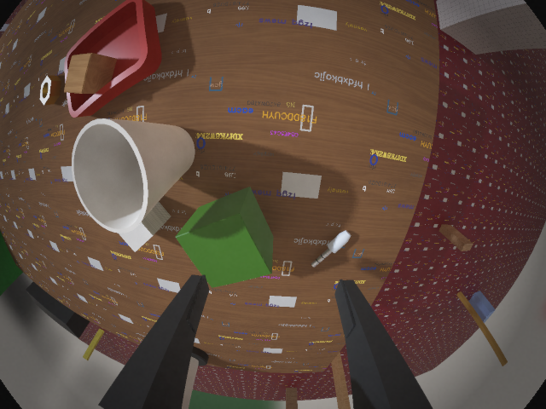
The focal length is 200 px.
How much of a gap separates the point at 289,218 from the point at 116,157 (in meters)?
0.172

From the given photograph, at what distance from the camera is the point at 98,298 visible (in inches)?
11.77

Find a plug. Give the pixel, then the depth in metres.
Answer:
[333,246], 0.203 metres

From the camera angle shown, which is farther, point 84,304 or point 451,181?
point 451,181

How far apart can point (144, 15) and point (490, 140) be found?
66.74 inches

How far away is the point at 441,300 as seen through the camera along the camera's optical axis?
4.274ft

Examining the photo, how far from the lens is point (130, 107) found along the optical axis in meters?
0.157

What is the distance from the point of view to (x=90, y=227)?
0.219 metres

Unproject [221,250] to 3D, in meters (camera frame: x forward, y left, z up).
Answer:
(0.149, 0.040, -0.036)

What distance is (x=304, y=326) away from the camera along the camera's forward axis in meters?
0.283

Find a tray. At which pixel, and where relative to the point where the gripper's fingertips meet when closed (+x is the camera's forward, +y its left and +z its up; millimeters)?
(119, 51), offset (10, 164, 216)

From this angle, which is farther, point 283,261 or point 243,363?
point 243,363

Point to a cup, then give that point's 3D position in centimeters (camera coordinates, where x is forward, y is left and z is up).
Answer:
(119, 169), at (13.2, 12.8, 2.9)

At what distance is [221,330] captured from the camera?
11.59 inches

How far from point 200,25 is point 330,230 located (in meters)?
0.249

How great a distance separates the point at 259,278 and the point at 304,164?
0.481 feet

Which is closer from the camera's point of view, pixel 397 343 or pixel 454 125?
pixel 454 125

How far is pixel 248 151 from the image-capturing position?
6.98 inches

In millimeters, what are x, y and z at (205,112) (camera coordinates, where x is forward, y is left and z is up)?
(163, 62, 83)

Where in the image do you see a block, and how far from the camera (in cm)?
(229,239), 14.5 cm

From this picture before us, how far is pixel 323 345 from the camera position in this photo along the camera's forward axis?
314 millimetres
